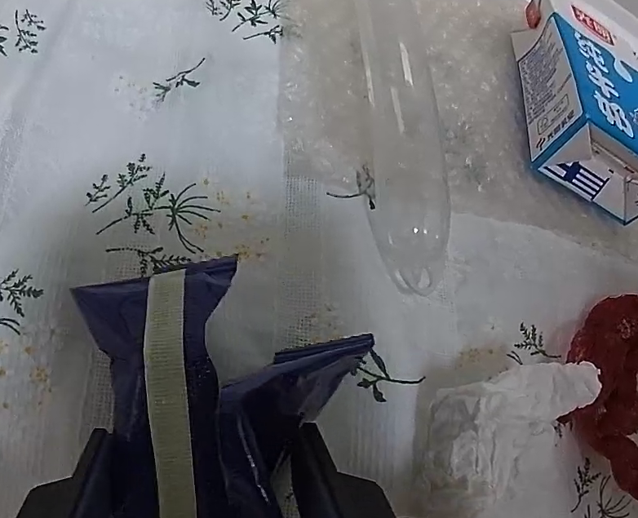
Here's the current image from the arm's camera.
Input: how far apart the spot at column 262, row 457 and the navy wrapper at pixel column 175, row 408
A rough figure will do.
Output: Approximately 22 mm.
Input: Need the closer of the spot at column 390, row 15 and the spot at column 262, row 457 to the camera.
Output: The spot at column 262, row 457, I think.
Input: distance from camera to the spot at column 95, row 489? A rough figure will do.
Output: Close to 83 mm.
